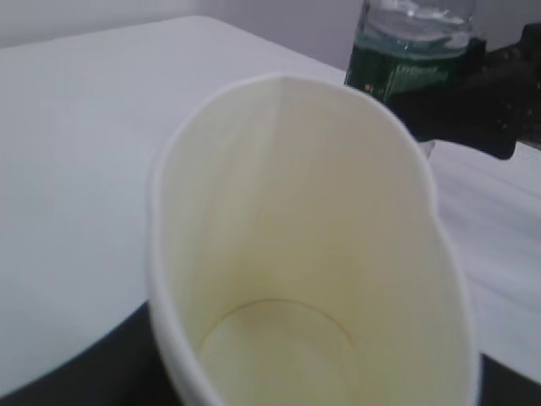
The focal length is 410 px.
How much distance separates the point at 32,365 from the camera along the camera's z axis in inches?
7.34

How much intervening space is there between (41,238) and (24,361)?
78 millimetres

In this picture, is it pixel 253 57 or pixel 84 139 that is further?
pixel 253 57

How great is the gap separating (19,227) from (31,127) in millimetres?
118

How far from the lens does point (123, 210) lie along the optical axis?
279 mm

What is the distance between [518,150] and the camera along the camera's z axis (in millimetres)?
514

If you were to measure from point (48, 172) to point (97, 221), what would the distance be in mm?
62

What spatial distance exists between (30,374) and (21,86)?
0.29 m

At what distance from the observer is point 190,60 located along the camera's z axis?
1.710 feet

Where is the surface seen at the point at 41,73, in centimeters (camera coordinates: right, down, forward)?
(-22.2, -11.3, 40.8)

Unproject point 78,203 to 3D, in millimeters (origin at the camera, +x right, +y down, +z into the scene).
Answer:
(-126, 9, 275)

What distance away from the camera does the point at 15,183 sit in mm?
277

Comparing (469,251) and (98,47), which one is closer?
(469,251)

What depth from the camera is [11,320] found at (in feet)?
0.66

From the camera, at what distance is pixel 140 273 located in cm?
24.0

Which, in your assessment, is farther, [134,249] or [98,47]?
[98,47]

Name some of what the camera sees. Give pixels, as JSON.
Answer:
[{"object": "bottle", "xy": [408, 59]}, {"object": "cup", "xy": [312, 254]}]

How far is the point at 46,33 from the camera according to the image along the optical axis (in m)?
0.48
